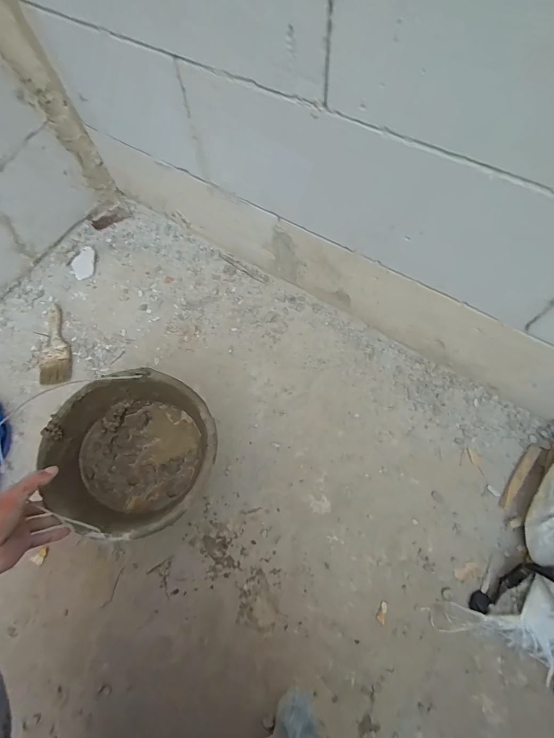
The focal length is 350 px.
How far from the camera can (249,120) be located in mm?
554

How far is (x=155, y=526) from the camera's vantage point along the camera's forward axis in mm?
484

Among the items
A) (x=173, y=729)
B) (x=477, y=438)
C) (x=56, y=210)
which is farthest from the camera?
(x=56, y=210)

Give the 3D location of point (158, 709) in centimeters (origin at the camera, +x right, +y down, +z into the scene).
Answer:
(-17.6, 50.7, 51.5)

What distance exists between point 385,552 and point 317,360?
37.9 centimetres

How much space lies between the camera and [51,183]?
80.8 cm

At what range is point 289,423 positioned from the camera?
69.0cm

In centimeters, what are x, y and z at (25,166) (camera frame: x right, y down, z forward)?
(-54.3, -43.8, 74.8)

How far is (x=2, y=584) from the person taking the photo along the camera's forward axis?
0.587m

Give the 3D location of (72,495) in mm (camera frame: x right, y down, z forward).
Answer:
(-330, 204, 558)

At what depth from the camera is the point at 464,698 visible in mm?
506

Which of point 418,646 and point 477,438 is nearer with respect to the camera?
point 418,646

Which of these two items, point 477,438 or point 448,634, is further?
point 477,438

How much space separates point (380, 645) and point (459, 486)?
290 mm

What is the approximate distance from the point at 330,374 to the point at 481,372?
0.918 ft

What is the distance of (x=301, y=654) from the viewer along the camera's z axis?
21.29 inches

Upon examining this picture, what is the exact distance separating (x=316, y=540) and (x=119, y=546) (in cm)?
34.6

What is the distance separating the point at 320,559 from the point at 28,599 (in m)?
0.507

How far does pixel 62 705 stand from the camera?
535 millimetres

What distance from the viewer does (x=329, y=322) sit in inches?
30.36

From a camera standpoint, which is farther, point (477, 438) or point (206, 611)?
point (477, 438)

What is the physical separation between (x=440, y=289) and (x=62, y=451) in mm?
659

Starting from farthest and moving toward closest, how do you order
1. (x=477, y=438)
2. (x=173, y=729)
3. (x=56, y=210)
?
1. (x=56, y=210)
2. (x=477, y=438)
3. (x=173, y=729)
